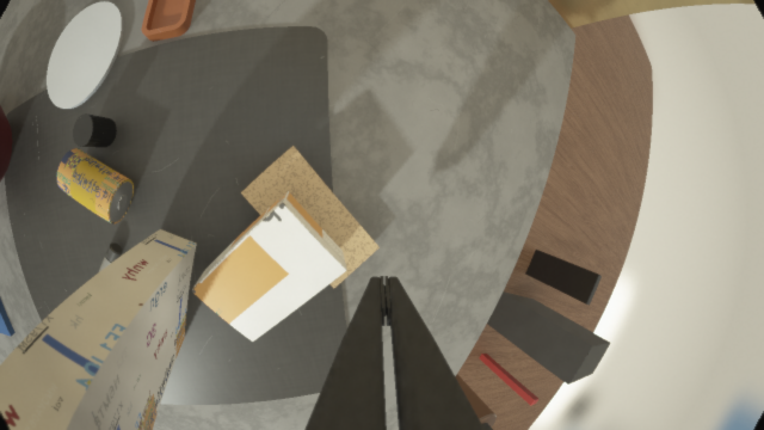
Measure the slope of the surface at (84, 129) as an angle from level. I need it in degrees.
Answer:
0 deg
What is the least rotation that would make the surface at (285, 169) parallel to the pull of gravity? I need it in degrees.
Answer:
90 deg
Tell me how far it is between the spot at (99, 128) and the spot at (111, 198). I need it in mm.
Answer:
50 millimeters
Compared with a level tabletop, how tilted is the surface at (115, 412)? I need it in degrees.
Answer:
90 deg
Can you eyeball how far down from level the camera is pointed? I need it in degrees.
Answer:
66 deg
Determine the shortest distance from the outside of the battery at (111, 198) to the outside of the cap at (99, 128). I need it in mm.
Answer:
7 millimeters
